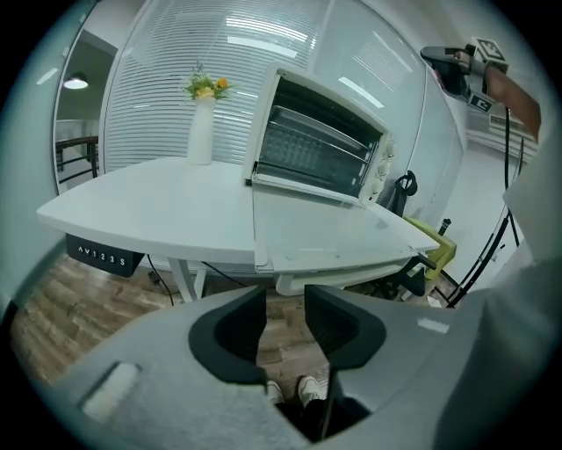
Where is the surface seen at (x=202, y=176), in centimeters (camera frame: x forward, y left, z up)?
(30.6, 21.0, 12.4)

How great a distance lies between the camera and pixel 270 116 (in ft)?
0.79

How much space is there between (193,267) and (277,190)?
0.85 meters

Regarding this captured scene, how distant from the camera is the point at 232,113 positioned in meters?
0.50

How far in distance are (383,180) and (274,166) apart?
1.126ft

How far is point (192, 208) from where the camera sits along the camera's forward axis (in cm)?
17.5

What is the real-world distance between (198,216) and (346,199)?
361mm

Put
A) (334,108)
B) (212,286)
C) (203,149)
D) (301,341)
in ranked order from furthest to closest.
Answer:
(212,286)
(301,341)
(203,149)
(334,108)

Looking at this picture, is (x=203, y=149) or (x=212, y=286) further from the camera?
(x=212, y=286)

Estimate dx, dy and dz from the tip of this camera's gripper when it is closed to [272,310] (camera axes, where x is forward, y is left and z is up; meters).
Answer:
(0.709, 0.077, -0.552)

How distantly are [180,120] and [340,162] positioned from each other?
2.398 feet

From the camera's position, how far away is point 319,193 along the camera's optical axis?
326 millimetres

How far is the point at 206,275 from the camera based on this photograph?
85.7 cm

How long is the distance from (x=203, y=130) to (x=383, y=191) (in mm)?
1255

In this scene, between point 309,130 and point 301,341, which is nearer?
point 309,130

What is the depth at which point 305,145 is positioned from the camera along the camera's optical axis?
0.997 ft

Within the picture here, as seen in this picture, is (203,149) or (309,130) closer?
(309,130)

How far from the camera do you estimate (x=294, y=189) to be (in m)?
0.30

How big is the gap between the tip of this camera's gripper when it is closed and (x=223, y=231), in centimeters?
10.0

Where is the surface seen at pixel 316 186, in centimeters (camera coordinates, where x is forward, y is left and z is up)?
(35.9, -9.5, 10.3)

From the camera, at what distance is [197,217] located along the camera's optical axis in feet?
0.53

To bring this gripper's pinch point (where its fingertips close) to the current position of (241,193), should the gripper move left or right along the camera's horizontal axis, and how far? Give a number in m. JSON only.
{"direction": "left", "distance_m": 0.092}

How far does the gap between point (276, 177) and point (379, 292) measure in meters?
1.49

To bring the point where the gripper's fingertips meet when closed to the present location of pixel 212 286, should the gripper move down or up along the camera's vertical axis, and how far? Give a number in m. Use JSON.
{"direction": "down", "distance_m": 0.391}

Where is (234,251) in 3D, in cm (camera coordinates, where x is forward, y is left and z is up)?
(13.6, 5.1, -3.1)

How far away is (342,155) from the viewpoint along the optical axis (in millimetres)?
333

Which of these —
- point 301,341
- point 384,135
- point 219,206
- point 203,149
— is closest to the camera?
point 219,206
